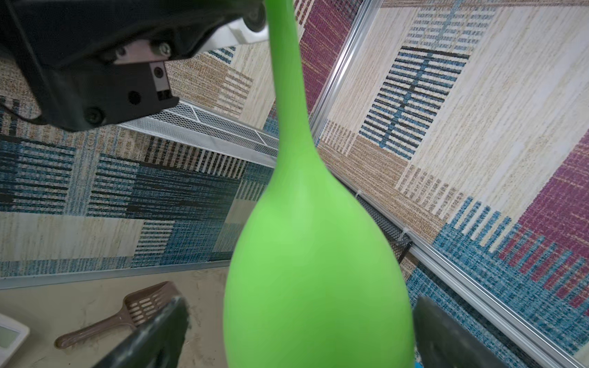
**I want to know how far the point at (207, 180) is from the camera. (Unit: cm) Tell me briefly.**
Depth: 63.1 cm.

**Taking depth into account, what's the distance between the point at (213, 347) and the brown scoop at pixel (126, 313) (cm)? Tell me briefly.**
Straight line: 18.4 cm.

**How far away does the point at (213, 347) sit from the point where this was shot (cm)? Tell me briefly.**
It's 50.5 cm away.

**Does the point at (303, 111) or the brown scoop at pixel (126, 313) sit farther from the camera? Tell me briefly.**
The brown scoop at pixel (126, 313), by depth.

**Find the distance between the point at (133, 268) and the camera. (Unit: cm) Tell me briefly.**
The camera is 63.3 cm from the point at (133, 268).

**What's the z-distance of the point at (260, 107) from the camera (cm)? Tell me briefly.**
Around 61.3 cm.

**I'd like to know the distance between the point at (207, 180) and the point at (303, 111). (Unit: cm) Tell me briefly.**
Around 60.8 cm, point to point.

